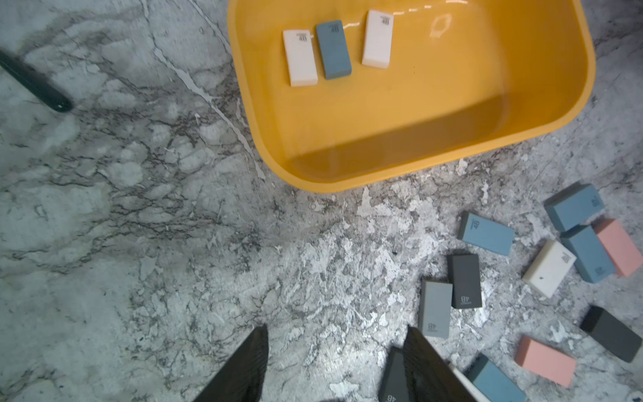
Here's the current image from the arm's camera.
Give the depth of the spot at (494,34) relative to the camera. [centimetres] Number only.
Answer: 21.6
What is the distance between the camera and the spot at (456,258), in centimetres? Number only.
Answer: 19.8
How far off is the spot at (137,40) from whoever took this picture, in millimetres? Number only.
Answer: 225
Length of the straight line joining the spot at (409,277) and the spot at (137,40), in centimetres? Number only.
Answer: 32.3
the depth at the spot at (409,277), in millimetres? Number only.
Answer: 206
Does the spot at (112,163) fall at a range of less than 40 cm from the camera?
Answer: yep
